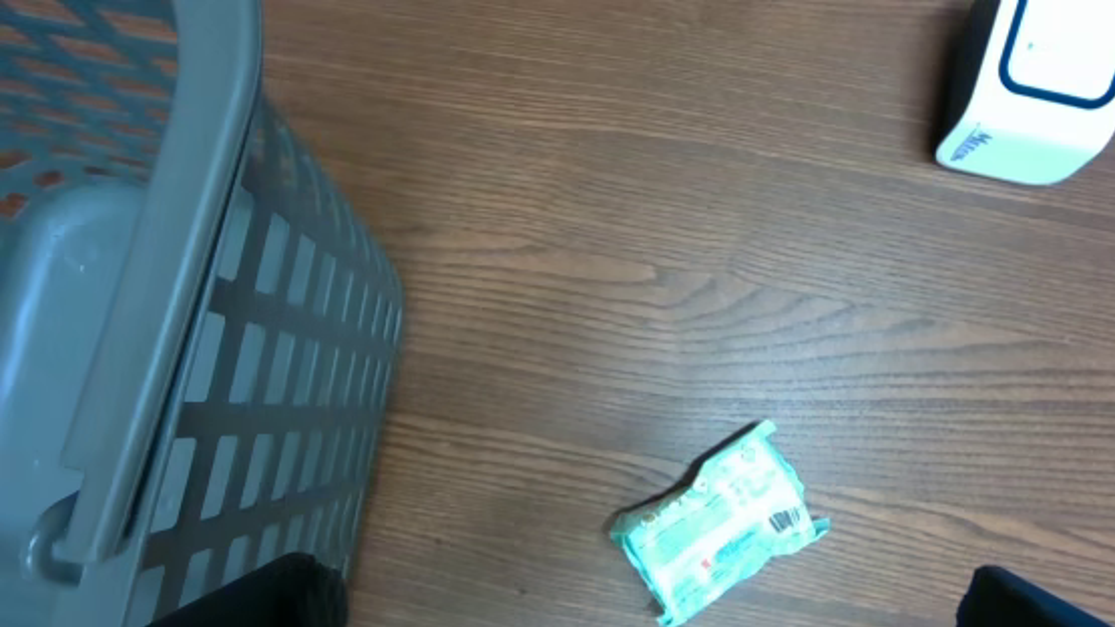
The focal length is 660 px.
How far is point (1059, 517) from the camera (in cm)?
42.2
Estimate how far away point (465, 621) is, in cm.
40.2
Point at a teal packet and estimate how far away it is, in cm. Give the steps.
Pixel: (704, 535)
Opposite edges: (639, 574), (796, 476)
Apparent size = √((796 − 639)² + (574 − 476)²) = 185 px
Physical size ≈ 11.0 cm
Depth = focal length × physical size ÷ apparent size = 660 × 11.0 ÷ 185 = 39.2 cm
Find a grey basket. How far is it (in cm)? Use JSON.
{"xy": [203, 288], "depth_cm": 14.4}
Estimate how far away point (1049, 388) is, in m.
0.430
